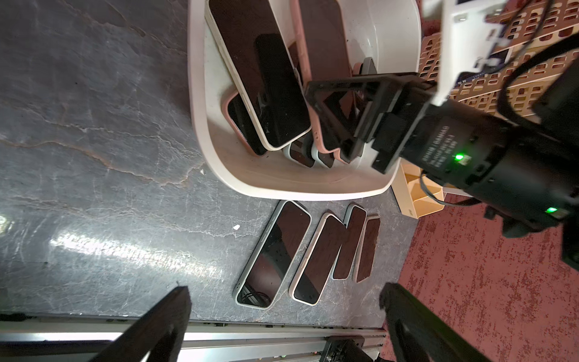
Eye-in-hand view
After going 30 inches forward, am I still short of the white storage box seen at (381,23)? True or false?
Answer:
false
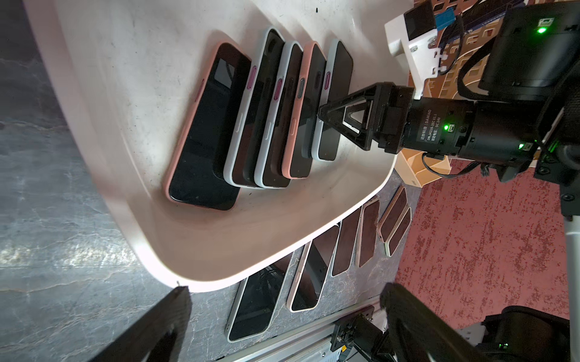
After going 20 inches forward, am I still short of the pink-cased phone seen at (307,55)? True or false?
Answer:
false
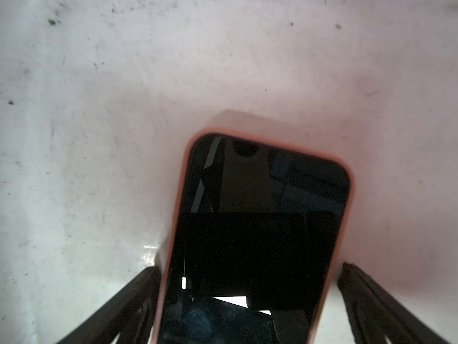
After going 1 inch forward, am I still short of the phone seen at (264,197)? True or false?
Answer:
false
